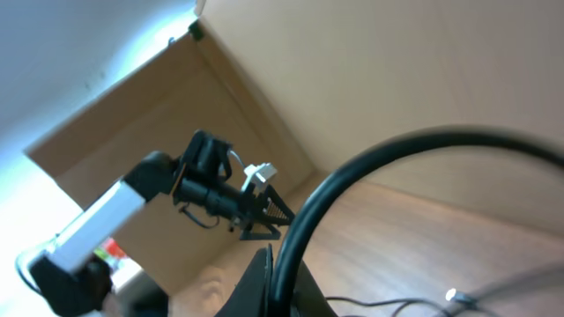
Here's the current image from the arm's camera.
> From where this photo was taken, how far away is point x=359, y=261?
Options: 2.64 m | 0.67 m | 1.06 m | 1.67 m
0.67 m
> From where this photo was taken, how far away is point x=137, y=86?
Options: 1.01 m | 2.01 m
1.01 m
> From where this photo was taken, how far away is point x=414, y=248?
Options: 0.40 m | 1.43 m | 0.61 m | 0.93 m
0.61 m
